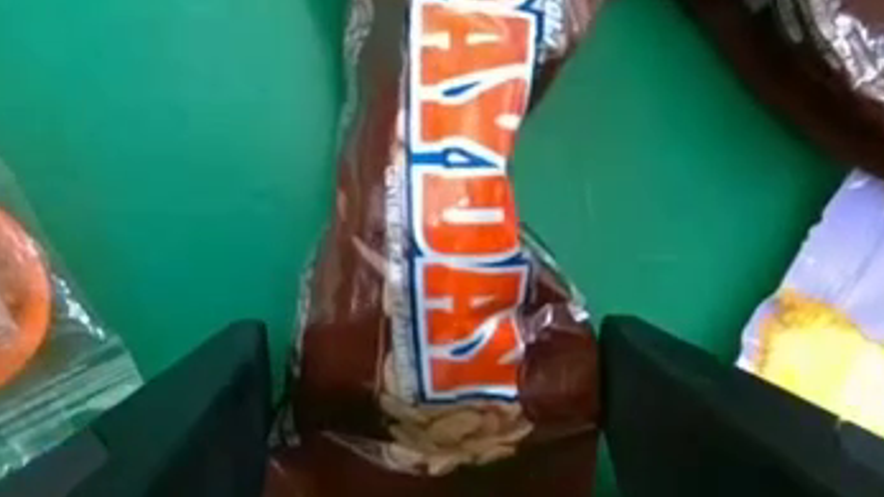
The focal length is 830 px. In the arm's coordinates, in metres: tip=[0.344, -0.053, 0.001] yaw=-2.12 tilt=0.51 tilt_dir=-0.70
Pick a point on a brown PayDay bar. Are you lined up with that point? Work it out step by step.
Brown PayDay bar: at (439, 426)
Spot straight below the gripper: (430, 369)
Gap right in the image ≈ -0.001 m
Gap up in the image ≈ -0.006 m
Image right, in the arm's axes = (cos(yaw), sin(yaw)) = (cos(-2.12), sin(-2.12)) = (-0.522, -0.853)
Image up, in the arm's axes = (-sin(yaw), cos(yaw)) = (0.853, -0.522)
Move = gap right × image right + gap up × image up = -0.001 × (-0.522, -0.853) + (-0.006) × (0.853, -0.522) = (-0.005, 0.004) m
Target = tip + move = (0.344, -0.053) + (-0.005, 0.004) = (0.339, -0.049) m
Length of the move = √((-0.005)² + 0.004²) = 0.006 m
Lined up (within 0.02 m)? 0.006 < 0.02, so yes
